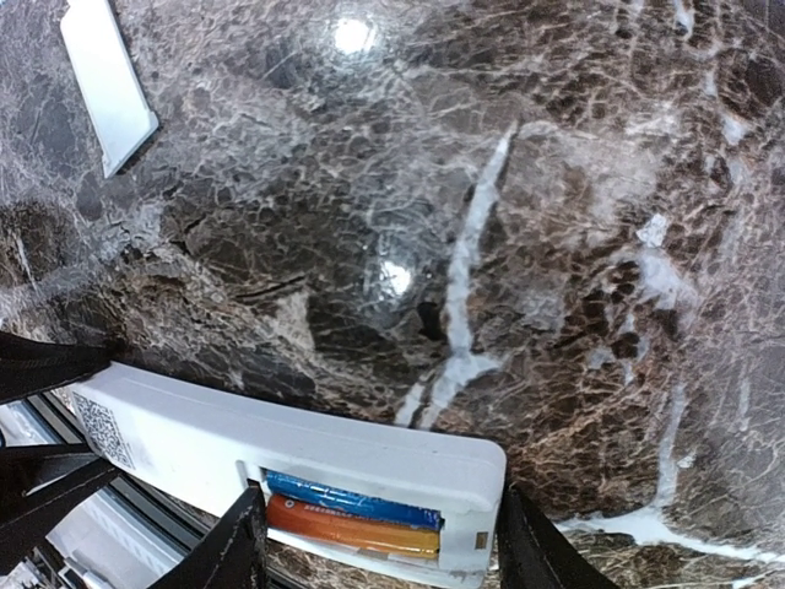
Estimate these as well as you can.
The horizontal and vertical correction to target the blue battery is 4 millimeters to the left and 10 millimeters up.
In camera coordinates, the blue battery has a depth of 83 millimeters.
